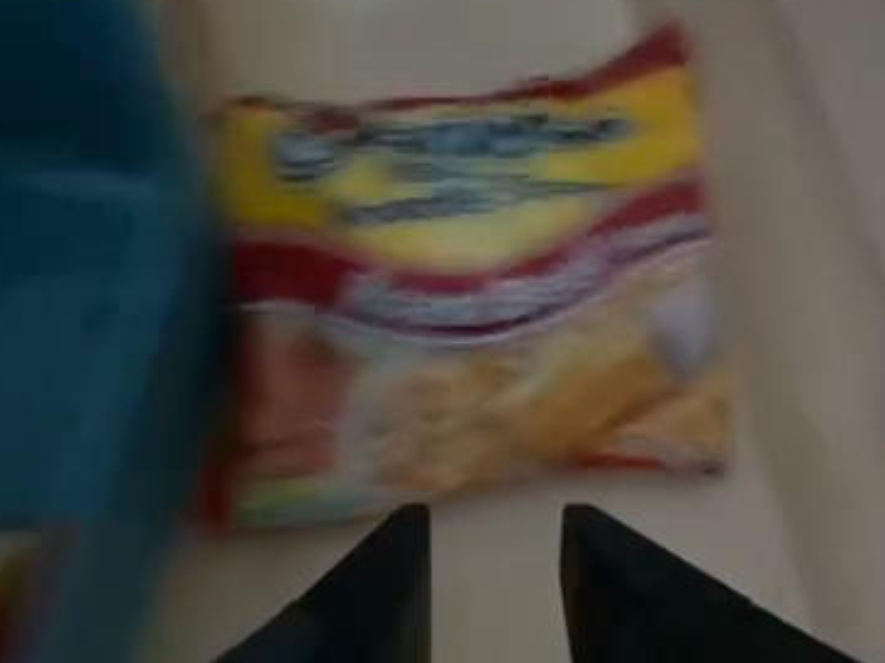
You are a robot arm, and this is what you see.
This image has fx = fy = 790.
fingers-to-red-and-yellow noodle packet located at <469, 281> vertical offset, gripper frame (centimeters; count down as positive): -1.6
gripper lateral delta to the red-and-yellow noodle packet located at <469, 281> (centimeters; use signs: + is right): -0.2
the red-and-yellow noodle packet located at <469, 281> z-depth (centimeters): 21.0
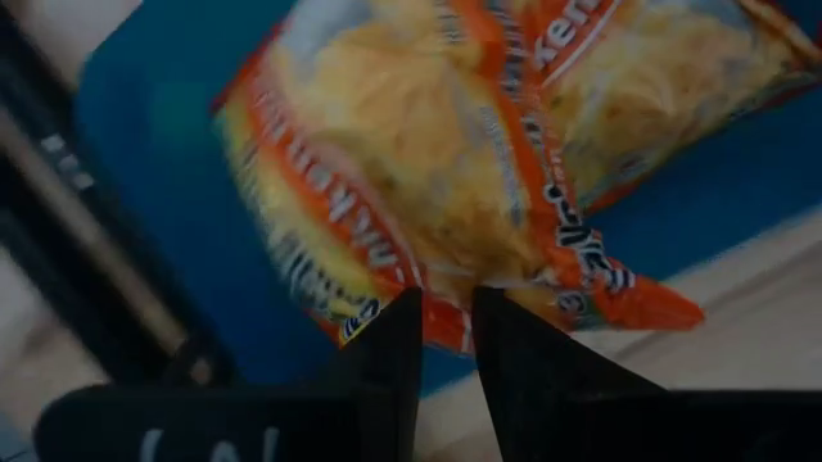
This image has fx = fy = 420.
fingers-to-small teal bin located at <153, 167> vertical offset, gripper frame (centimeters; use signs: + is down): -1.9
gripper lateral delta to the small teal bin located at <153, 167> (centimeters; positive means right): -13.4
the small teal bin located at <153, 167> z-depth (centimeters): 19.5
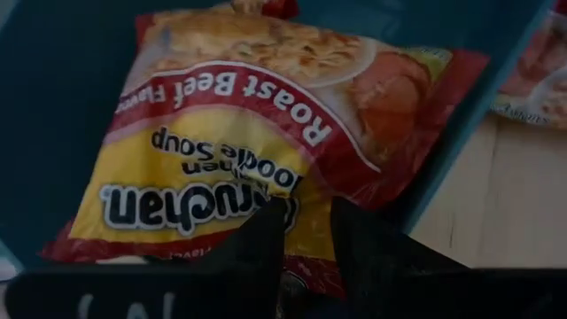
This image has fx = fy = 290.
fingers-to-red-and-yellow noodle packet located at <229, 133> vertical offset, gripper frame (centimeters; positive means down): -3.1
gripper lateral delta to the red-and-yellow noodle packet located at <229, 133> (centimeters; use signs: + is right): -3.0
the red-and-yellow noodle packet located at <229, 133> z-depth (centimeters): 10.1
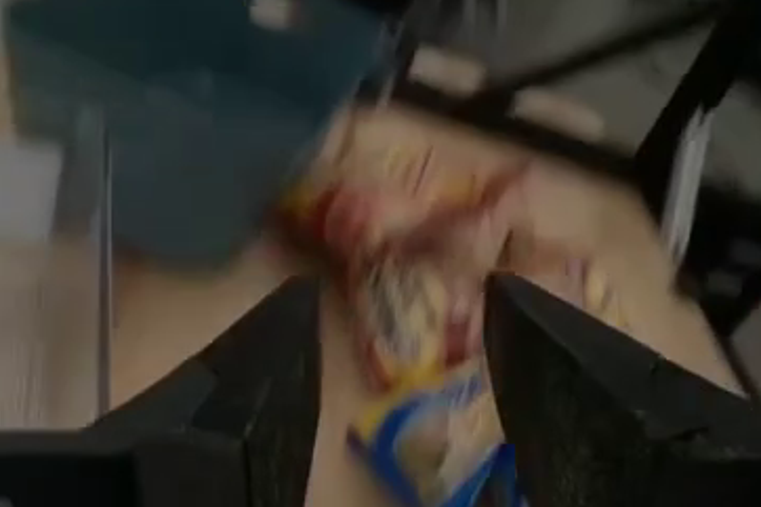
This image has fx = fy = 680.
the red packets located at <408, 251> z-depth (centimeters): 43.2
